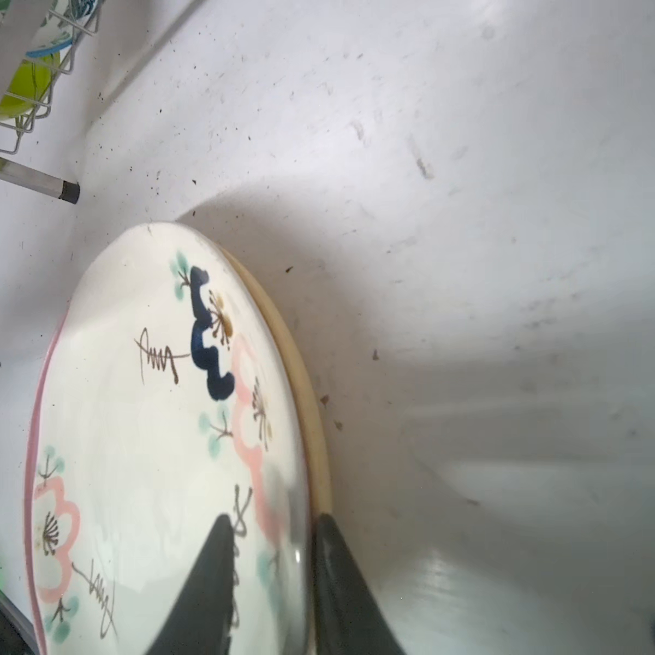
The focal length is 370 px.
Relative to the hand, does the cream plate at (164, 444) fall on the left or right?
left
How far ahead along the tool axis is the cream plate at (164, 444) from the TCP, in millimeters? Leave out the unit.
59
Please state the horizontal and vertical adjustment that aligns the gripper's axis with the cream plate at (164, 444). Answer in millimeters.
left 46; down 29
